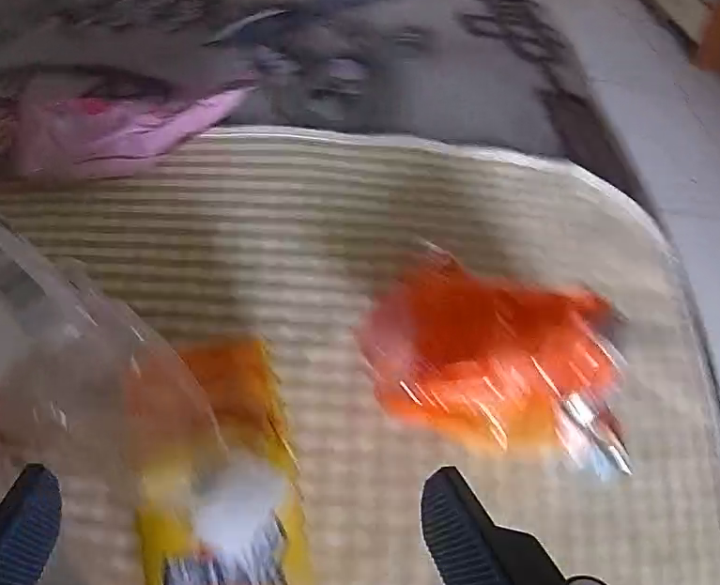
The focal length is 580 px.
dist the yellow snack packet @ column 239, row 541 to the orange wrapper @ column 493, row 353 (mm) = 111
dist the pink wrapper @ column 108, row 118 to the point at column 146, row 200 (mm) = 50
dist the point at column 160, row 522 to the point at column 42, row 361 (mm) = 69
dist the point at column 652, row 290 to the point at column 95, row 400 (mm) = 282
